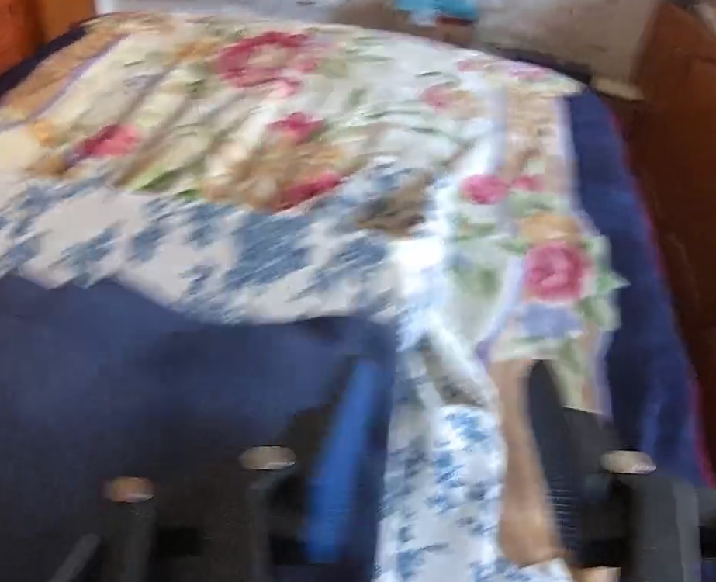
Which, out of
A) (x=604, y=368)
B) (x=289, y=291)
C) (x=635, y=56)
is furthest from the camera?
(x=635, y=56)

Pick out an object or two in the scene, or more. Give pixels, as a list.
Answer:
- navy fleece (109,400)

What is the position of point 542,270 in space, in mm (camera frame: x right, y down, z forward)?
(257, -27, 635)

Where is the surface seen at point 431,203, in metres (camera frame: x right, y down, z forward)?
(0.091, -0.108, 0.585)

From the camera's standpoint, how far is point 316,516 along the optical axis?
0.07 m

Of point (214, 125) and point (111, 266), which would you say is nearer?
point (111, 266)

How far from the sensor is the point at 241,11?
1.74 metres

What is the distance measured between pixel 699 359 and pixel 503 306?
854mm

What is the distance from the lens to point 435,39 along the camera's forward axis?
147.9 centimetres

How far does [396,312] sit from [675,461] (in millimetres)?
427

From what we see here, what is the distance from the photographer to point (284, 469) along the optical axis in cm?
7.7

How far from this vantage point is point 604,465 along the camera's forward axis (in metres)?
0.07

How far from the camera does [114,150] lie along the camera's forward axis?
2.449ft

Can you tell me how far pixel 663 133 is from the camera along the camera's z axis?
1339mm

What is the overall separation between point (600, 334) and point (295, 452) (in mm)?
576

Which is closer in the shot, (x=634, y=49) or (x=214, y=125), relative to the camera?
(x=214, y=125)

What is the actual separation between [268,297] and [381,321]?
59 mm

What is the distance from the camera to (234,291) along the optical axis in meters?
0.25
